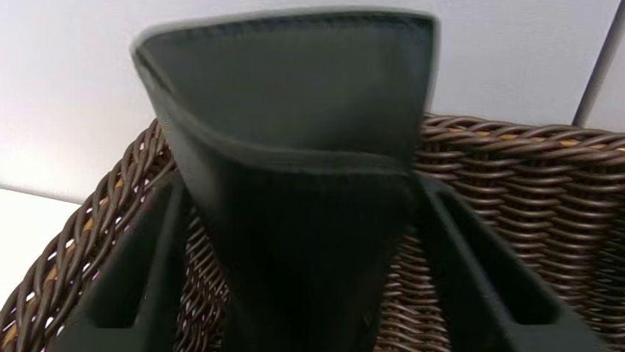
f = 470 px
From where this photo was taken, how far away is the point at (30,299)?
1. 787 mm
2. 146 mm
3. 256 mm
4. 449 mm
2. 146 mm
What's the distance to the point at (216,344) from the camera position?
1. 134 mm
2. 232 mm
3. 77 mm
2. 232 mm
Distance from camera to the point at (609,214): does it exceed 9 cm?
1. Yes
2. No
1. Yes
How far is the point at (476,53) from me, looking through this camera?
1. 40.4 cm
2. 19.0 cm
2. 19.0 cm
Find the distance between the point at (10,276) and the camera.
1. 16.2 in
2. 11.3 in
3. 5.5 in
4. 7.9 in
2. 11.3 in
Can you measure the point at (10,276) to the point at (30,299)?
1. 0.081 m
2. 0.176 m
2. 0.176 m
